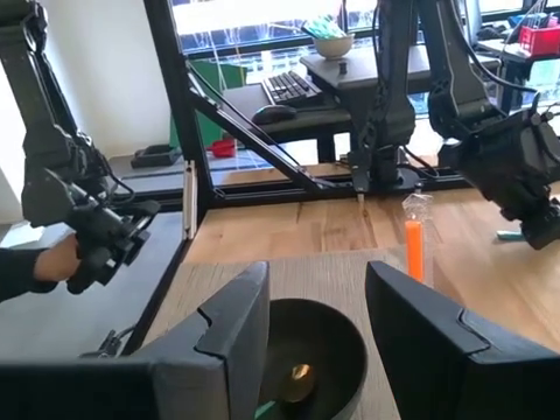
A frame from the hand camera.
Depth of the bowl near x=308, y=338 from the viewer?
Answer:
I'd estimate 39.8 centimetres.
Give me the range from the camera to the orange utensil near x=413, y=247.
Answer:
It's roughly 17.8 centimetres from the lens.
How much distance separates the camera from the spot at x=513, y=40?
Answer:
It's about 239.0 centimetres away.
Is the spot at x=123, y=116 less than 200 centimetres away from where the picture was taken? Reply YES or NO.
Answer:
NO
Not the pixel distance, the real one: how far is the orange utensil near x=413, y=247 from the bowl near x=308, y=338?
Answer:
I'd say 25.1 centimetres.
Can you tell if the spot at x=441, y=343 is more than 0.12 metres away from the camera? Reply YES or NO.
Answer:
NO
